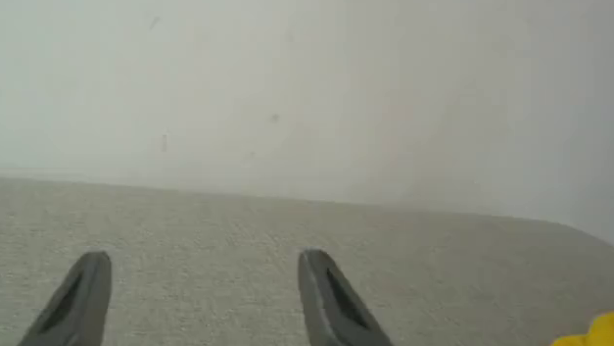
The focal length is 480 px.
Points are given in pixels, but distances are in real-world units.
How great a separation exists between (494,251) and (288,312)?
0.863ft

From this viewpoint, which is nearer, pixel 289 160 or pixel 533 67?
pixel 289 160

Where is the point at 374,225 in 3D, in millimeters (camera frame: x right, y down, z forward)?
(60, 50, 464)

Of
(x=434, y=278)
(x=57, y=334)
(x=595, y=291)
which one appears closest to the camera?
(x=57, y=334)

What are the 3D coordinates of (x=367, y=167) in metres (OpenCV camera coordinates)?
(0.077, -0.006, 0.663)

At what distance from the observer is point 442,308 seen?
360 millimetres

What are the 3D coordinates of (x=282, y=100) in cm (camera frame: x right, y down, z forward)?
(-2.9, -8.3, 57.5)

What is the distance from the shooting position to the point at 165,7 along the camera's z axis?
48.0cm

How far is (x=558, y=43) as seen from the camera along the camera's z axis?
67.3 centimetres

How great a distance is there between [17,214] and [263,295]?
18.2cm

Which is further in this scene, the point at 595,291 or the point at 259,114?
the point at 259,114

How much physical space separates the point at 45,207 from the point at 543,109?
0.64m

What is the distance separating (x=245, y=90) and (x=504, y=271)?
31.4 centimetres

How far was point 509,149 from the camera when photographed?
0.73m

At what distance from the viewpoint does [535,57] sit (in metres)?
0.67

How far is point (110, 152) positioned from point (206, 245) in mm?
250

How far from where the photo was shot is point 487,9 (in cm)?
61.2

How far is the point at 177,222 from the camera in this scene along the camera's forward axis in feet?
1.21

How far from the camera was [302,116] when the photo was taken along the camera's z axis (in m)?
0.59

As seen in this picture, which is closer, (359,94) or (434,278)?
(434,278)

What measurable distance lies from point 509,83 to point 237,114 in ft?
1.17

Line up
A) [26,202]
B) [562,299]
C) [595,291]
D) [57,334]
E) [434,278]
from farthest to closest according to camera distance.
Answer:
[595,291], [562,299], [434,278], [26,202], [57,334]

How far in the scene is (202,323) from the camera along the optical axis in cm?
26.5
